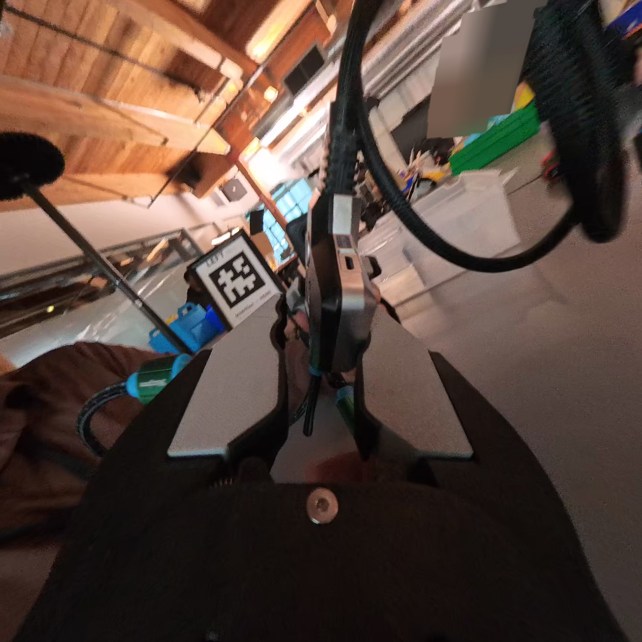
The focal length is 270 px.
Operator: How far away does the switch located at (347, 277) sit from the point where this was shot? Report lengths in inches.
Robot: Somewhere near 3.6 inches.
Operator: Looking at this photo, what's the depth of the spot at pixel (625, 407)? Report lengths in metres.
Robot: 0.149 metres or so.
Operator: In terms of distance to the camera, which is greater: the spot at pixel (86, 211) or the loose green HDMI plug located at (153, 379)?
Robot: The spot at pixel (86, 211) sits farther back.
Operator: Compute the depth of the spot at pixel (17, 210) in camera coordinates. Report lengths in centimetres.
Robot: I'd estimate 308.9 centimetres.
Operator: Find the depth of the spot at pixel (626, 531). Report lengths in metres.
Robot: Depth: 0.114 metres.
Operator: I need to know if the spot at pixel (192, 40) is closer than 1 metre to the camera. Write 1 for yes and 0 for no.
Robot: 0
